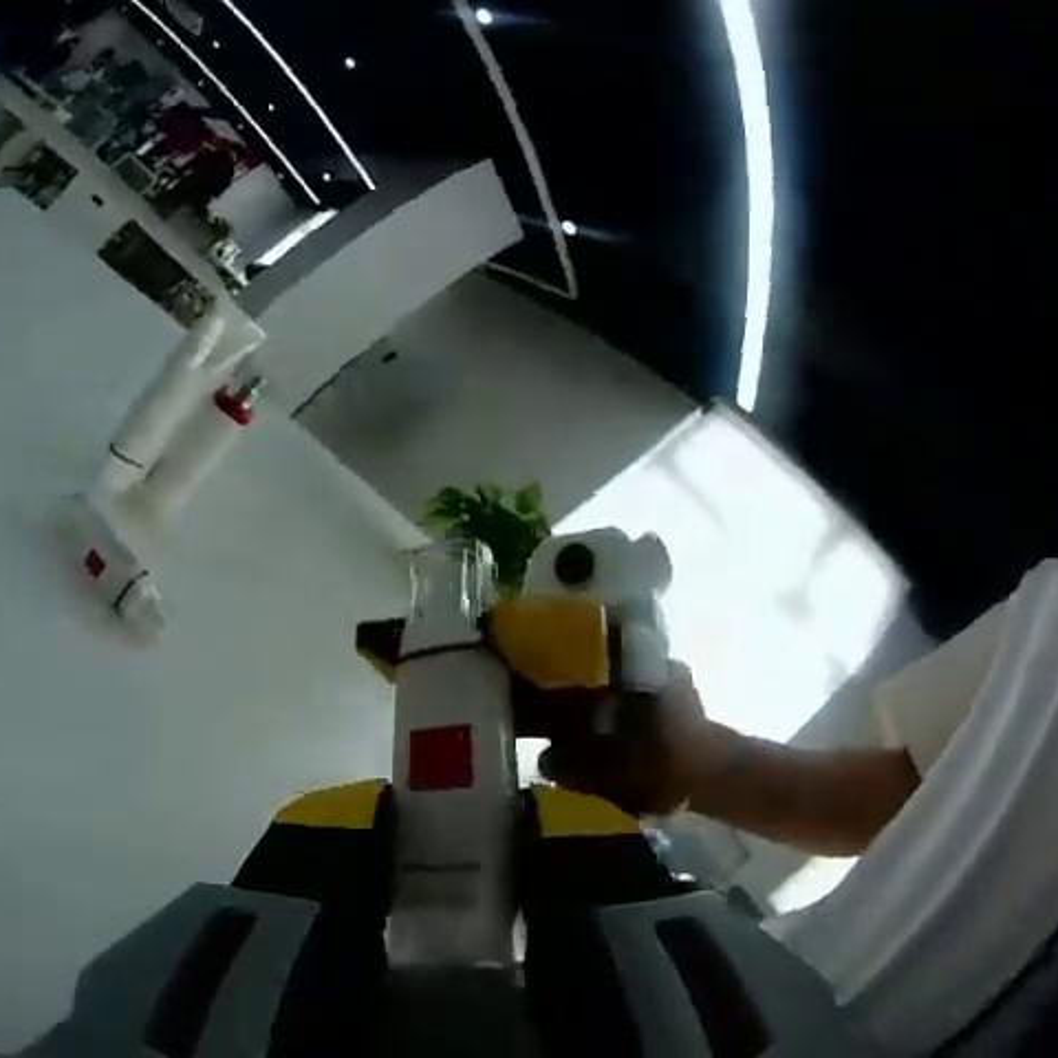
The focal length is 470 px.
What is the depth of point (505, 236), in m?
2.498
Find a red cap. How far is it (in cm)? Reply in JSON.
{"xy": [239, 402], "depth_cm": 34.2}
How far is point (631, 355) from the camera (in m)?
2.806
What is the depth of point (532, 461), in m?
2.800
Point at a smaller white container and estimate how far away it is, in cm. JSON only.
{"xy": [122, 578], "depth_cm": 24.5}
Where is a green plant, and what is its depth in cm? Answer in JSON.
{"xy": [490, 523], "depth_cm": 112.7}
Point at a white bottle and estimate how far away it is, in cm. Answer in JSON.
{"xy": [446, 770], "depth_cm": 9.7}
